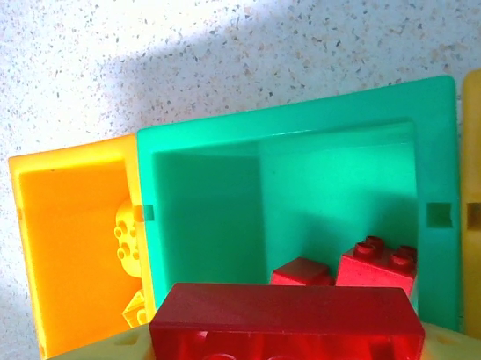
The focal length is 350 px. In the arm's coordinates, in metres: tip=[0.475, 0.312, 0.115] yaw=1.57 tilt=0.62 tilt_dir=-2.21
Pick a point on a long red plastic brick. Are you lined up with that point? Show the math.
Long red plastic brick: pixel (283, 350)
Where the gripper would land if it went straight down: (287, 341)
Gap right in the image: about 0.006 m
Gap up in the image: about 0.004 m
Image right, in the arm's axes = (cos(yaw), sin(yaw)) = (cos(1.57), sin(1.57)) = (0.001, 1.000)
Image up, in the arm's axes = (-sin(yaw), cos(yaw)) = (-1.000, 0.001)
Move = gap right * image right + gap up * image up = 0.006 * (0.001, 1.000) + 0.004 * (-1.000, 0.001) = (-0.004, 0.006) m
Target = tip + move = (0.475, 0.312) + (-0.004, 0.006) = (0.471, 0.318) m
Distance to move = sqrt((-0.004)^2 + 0.006^2) = 0.007 m
Lined up (within 0.02 m)? 0.007 < 0.02, so yes
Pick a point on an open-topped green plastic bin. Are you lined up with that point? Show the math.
Open-topped green plastic bin: pixel (299, 113)
Where the gripper would land if it went straight down: (287, 341)
Gap right in the image: about -0.005 m, after correcting for the viewing angle (in raw pixels, the point is right of the landing spot)
Gap up in the image: about 0.063 m
Image right, in the arm's axes = (cos(yaw), sin(yaw)) = (cos(1.57), sin(1.57)) = (0.001, 1.000)
Image up, in the arm's axes = (-sin(yaw), cos(yaw)) = (-1.000, 0.001)
Move = gap right * image right + gap up * image up = -0.005 * (0.001, 1.000) + 0.063 * (-1.000, 0.001) = (-0.063, -0.005) m
Target = tip + move = (0.475, 0.312) + (-0.063, -0.005) = (0.412, 0.307) m
Distance to move = sqrt((-0.063)^2 + (-0.005)^2) = 0.063 m
Lined up (within 0.02 m)? 0.063 >= 0.02, so no
